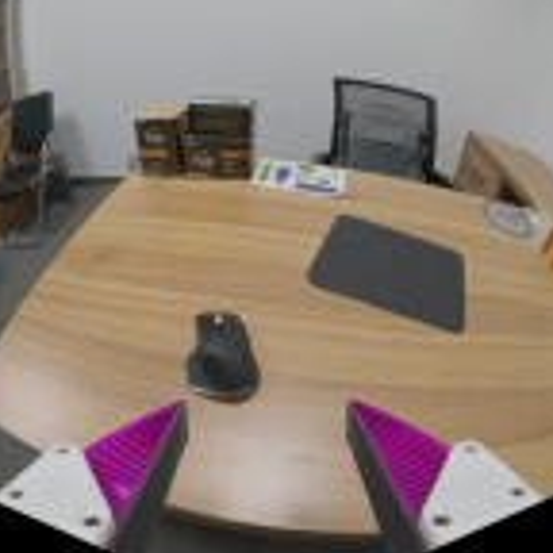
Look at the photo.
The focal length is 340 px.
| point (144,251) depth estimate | 20.6 inches. |
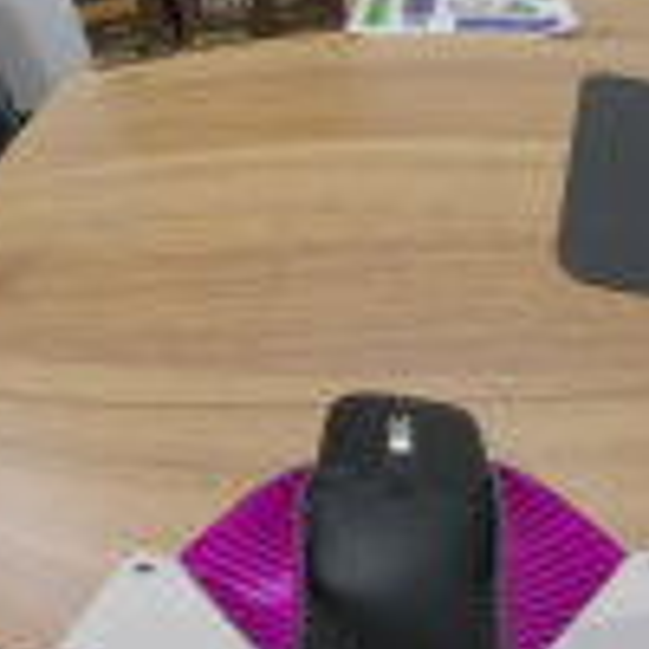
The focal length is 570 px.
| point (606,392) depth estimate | 8.5 inches. |
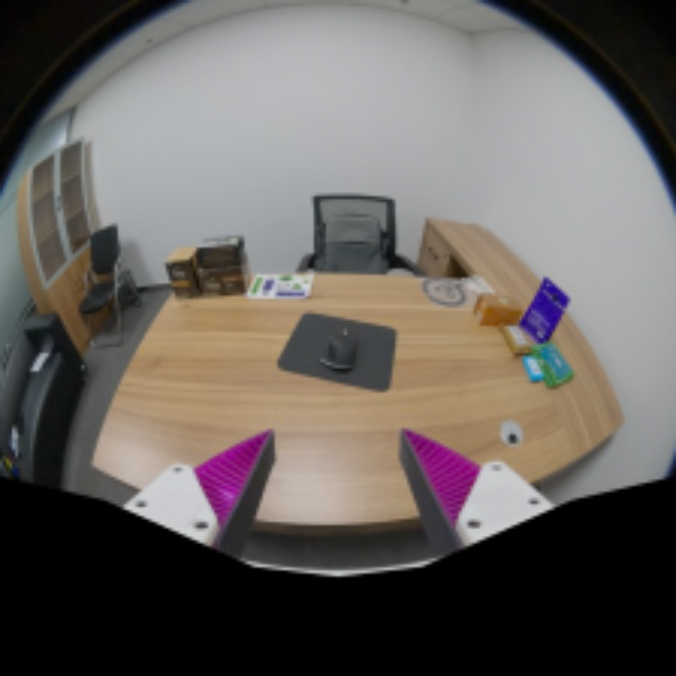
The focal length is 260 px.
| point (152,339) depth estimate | 24.5 inches. |
